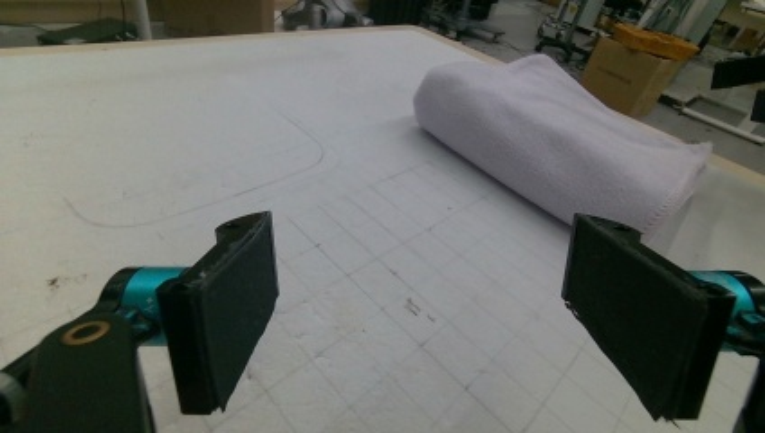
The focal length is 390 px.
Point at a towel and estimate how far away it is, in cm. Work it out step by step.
Location: (583, 159)
Edges: (429, 72), (681, 206)
Span in pixels = sqrt((681 - 429)**2 + (206 - 72)**2) = 285 px
True span ~ 17.6 cm
Distance from the camera = focal length * true span / span in pixels = 390 * 17.6 / 285 = 24.1 cm
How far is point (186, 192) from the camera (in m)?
0.209
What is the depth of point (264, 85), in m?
0.329
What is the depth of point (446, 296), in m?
0.186
